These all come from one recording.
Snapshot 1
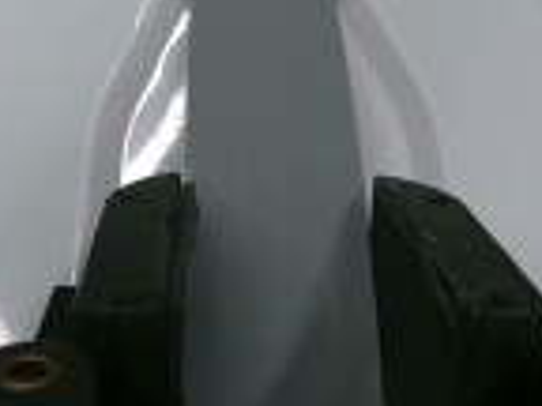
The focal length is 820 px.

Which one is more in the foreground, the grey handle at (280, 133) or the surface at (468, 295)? surface at (468, 295)
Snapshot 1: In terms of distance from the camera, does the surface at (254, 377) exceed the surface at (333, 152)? nope
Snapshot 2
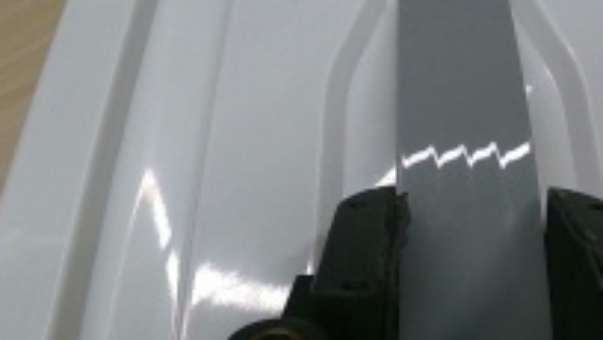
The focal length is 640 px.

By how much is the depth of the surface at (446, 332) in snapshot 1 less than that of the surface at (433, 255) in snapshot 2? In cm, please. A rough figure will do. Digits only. 3
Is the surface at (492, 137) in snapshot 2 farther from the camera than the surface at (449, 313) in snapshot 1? yep
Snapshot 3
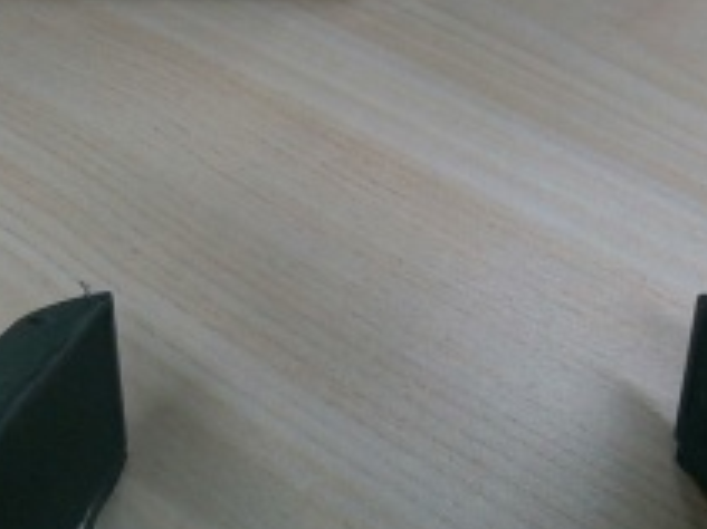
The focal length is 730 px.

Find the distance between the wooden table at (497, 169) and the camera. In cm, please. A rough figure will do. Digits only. 13
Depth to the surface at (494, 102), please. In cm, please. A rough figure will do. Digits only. 14
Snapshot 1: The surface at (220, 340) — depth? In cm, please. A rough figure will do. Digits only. 10
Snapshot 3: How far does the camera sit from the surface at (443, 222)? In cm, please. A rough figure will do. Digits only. 12
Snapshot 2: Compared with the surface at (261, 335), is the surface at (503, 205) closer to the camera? nope
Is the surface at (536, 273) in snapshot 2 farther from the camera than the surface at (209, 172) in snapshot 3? nope
